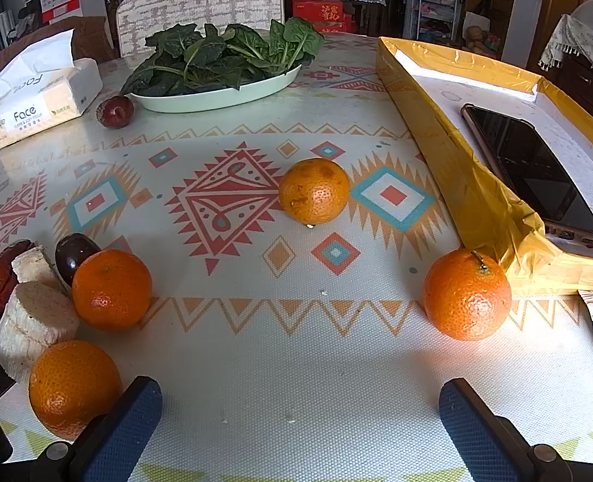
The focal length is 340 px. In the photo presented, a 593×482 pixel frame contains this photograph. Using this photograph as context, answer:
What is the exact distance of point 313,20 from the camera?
176.5 centimetres

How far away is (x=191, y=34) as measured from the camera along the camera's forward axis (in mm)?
267

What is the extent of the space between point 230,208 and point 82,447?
139 millimetres

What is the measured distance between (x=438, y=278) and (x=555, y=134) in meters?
0.31

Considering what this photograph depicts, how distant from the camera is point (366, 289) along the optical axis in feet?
0.46

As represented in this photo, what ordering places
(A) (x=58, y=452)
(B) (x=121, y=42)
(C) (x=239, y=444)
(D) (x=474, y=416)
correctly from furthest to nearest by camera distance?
(B) (x=121, y=42) > (C) (x=239, y=444) > (D) (x=474, y=416) > (A) (x=58, y=452)

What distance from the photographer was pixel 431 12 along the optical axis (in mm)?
2789

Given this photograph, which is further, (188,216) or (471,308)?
(188,216)

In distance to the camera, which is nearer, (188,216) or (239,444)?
(239,444)

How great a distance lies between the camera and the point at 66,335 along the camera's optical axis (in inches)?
3.98

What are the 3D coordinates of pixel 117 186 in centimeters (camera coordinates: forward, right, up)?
(20.0, -11.9, 3.9)

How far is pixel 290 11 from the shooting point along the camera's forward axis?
177.2 centimetres

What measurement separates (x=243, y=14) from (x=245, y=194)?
28.33 inches

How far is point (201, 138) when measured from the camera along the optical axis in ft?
0.77

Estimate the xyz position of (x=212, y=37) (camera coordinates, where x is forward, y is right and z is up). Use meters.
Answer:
(0.245, -0.072, 0.179)

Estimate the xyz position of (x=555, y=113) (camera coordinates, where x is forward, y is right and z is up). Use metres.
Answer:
(0.299, 0.314, 0.171)

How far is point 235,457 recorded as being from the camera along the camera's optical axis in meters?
0.09

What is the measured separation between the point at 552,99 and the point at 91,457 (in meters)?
0.50

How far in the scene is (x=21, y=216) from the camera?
18.9 cm

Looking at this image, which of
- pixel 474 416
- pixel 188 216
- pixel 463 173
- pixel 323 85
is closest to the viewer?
pixel 474 416

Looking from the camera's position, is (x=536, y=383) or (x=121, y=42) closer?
(x=536, y=383)

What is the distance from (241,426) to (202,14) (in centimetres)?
85.3

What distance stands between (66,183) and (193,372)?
19.4 centimetres
